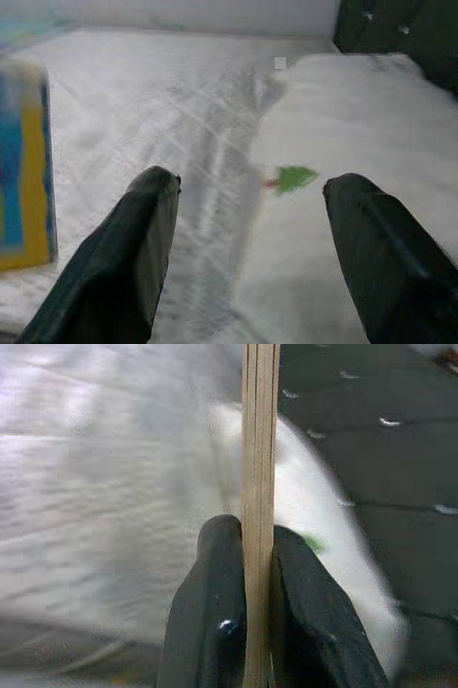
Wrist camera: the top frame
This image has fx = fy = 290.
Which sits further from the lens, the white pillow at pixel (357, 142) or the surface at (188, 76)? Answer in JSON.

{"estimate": "surface at (188, 76)"}

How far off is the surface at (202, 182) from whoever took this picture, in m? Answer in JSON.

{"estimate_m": 0.497}

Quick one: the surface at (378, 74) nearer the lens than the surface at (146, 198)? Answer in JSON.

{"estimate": false}

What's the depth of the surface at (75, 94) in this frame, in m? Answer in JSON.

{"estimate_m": 0.777}

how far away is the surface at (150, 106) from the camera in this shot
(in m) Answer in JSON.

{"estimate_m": 0.723}

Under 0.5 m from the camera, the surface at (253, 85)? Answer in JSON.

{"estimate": false}

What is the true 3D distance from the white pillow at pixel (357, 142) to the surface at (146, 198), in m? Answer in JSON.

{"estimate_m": 0.279}

